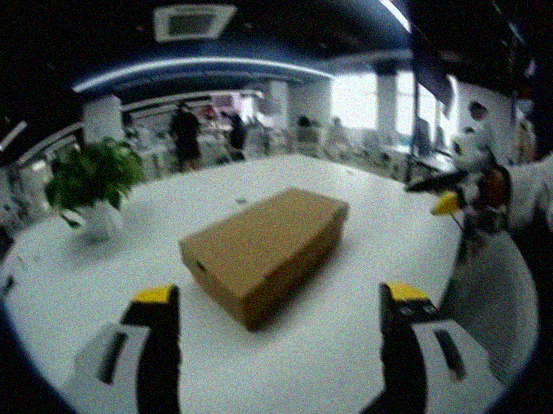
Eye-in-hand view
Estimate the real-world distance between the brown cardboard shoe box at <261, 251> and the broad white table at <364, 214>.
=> About 0.38 m.
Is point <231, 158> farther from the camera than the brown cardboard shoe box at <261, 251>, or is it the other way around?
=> point <231, 158>
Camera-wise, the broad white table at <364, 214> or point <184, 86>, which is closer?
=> The broad white table at <364, 214> is nearer the lens.
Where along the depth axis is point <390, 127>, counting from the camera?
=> 3.93 m, roughly.
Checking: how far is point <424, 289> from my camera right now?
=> Maybe 0.24 m.
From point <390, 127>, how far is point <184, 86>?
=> Estimated: 6.22 m.
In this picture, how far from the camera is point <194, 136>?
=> Estimated at 2.51 m.
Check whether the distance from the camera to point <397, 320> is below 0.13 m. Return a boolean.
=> true
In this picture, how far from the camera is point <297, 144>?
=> Somewhere near 3.29 m.
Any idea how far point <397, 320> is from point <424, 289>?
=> Around 0.30 m.
